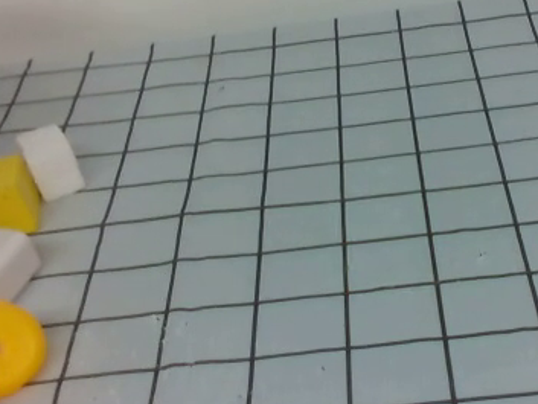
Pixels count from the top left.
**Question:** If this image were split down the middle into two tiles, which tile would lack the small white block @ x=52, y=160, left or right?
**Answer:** Right.

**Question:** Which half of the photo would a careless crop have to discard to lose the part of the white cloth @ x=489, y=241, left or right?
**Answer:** Right.

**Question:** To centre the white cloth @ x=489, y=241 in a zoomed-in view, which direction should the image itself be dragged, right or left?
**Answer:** Left.

